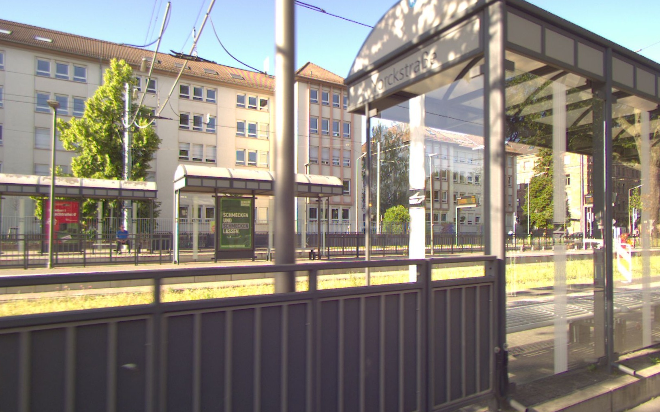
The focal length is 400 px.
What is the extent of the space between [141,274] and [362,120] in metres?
8.23

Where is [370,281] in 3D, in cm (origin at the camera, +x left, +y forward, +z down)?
(-112, 1100, 201)

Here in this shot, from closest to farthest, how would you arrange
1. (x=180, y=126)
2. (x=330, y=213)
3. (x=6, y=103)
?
(x=6, y=103) < (x=180, y=126) < (x=330, y=213)

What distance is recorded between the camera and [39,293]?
806 centimetres

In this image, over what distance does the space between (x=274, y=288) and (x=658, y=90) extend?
771 centimetres

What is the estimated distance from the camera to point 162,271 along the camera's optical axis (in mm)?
10165

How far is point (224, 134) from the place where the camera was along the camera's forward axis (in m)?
45.5

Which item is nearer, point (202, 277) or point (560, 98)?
point (560, 98)

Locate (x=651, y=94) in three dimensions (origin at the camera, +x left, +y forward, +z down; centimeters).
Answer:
(-309, 394, -103)

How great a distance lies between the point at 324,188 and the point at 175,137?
110 ft

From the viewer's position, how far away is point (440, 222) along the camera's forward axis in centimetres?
5855

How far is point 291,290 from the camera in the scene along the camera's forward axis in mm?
8666

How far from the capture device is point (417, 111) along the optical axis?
3.29 metres

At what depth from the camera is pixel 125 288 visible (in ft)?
29.3

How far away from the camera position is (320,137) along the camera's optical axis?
149ft

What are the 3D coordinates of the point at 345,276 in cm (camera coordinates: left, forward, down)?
(-46, 1184, 203)

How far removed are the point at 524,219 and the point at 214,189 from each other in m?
60.5

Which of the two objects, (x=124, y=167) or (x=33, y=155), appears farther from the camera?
(x=33, y=155)

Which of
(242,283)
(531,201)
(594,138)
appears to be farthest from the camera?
(531,201)

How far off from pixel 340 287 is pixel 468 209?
61419mm

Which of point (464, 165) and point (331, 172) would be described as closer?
point (331, 172)

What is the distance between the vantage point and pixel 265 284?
10154 mm

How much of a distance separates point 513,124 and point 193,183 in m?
9.01
